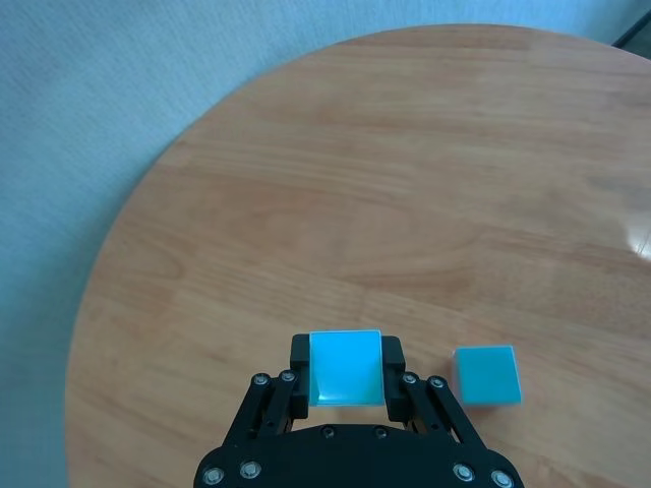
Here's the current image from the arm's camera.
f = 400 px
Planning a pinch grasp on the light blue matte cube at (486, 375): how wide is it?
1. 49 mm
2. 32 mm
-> 2.
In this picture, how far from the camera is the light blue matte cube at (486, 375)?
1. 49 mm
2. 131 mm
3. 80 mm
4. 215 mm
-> 4.
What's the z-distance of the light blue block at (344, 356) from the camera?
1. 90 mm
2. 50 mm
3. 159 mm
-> 3.
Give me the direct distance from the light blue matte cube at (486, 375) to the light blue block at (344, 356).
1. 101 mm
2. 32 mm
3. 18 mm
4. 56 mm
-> 1.
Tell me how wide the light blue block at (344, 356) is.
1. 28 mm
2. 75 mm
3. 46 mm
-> 1.
